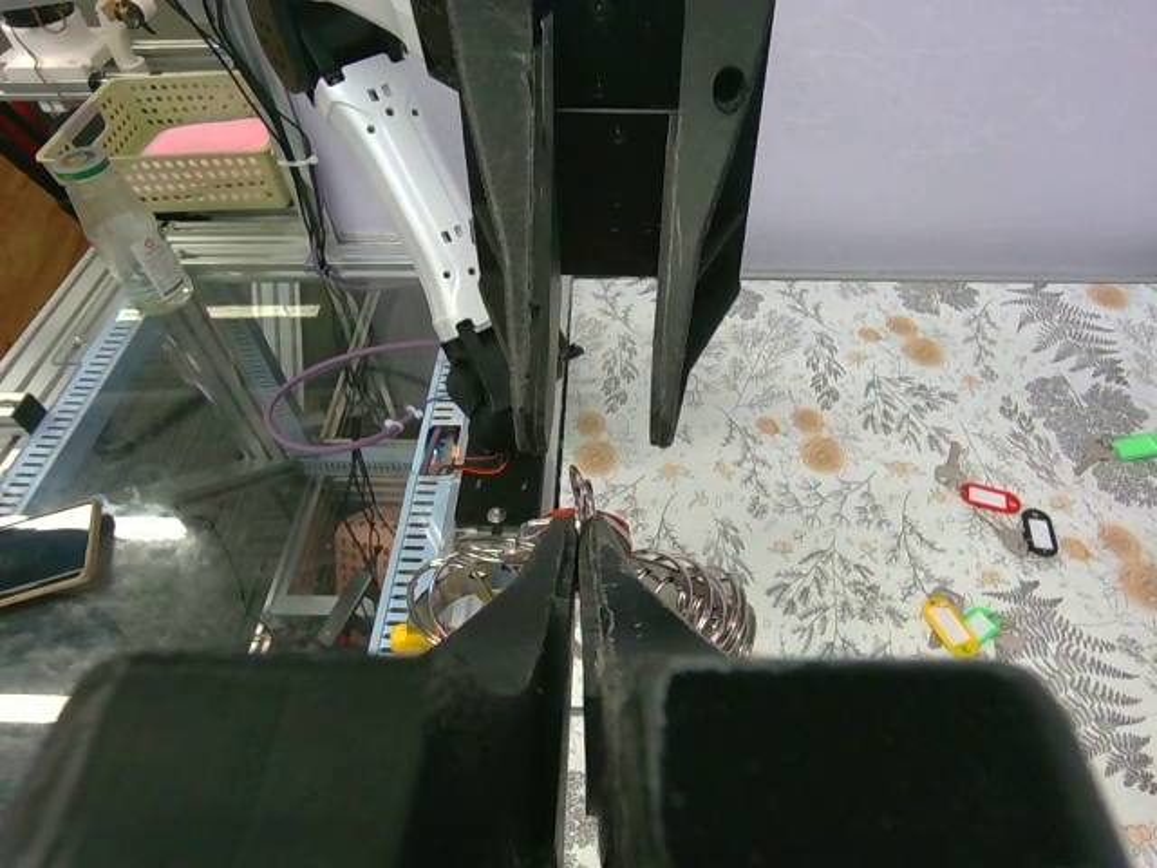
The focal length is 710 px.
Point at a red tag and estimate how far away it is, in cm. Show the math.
Pixel: (978, 496)
Endpoints: (960, 490), (1019, 506)
Apparent span = √((1019 - 960)² + (506 - 490)²) = 61 px
Physical span ≈ 4.9 cm
Depth = focal length × physical span / apparent span = 710 × 4.9 / 61 = 57.0 cm
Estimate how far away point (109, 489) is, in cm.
62.6
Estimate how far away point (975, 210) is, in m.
0.78
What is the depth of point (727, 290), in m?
0.20
